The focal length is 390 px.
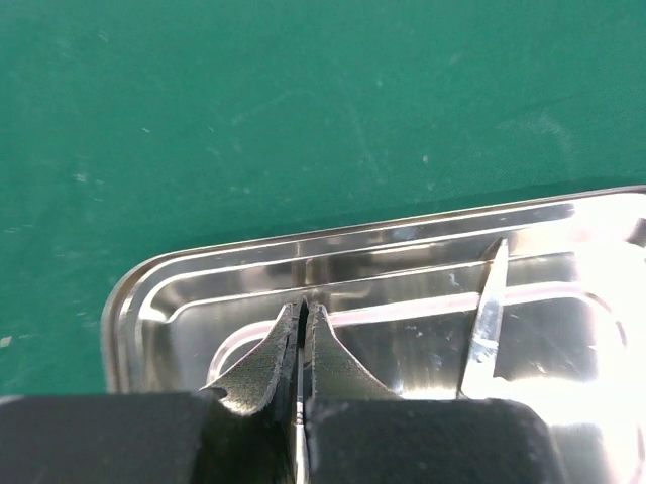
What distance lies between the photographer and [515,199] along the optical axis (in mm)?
162

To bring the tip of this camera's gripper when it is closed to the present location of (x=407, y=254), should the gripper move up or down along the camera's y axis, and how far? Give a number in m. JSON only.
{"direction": "up", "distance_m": 0.021}

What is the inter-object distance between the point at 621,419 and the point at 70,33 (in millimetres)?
287

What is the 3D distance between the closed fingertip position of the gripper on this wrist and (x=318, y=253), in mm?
27

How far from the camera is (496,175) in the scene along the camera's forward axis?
0.163 meters

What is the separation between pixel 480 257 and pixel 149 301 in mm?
142

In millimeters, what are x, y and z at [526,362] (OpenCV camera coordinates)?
(80, 48, 160)

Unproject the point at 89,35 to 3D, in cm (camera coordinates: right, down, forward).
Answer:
(-10.8, -9.4, 17.4)

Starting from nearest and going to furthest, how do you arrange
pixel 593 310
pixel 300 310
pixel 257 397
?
pixel 257 397
pixel 300 310
pixel 593 310

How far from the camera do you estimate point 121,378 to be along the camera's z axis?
0.167m

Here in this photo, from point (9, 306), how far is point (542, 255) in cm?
23.2

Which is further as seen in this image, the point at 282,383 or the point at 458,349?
the point at 458,349

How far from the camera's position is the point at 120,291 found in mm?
170

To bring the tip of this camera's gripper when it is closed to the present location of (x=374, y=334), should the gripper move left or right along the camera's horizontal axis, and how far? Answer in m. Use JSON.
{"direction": "right", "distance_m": 0.027}

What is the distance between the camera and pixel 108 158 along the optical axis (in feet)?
0.565

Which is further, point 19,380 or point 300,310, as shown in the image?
point 19,380

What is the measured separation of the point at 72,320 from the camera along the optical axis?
0.563ft

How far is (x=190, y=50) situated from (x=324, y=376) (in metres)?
0.157

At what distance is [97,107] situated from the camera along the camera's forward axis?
17.3 cm

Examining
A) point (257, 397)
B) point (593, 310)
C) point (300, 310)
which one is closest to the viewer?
point (257, 397)

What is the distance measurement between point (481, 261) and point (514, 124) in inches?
2.32

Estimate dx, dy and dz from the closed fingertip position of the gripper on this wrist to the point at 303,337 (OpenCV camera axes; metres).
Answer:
(0.001, 0.002, -0.037)

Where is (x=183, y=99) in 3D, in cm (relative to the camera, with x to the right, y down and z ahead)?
(-6.4, -6.4, 17.1)

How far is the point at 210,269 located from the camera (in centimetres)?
16.6

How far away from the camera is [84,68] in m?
0.174

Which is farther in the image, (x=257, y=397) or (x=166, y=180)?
(x=166, y=180)

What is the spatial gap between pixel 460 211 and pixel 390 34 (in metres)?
0.081
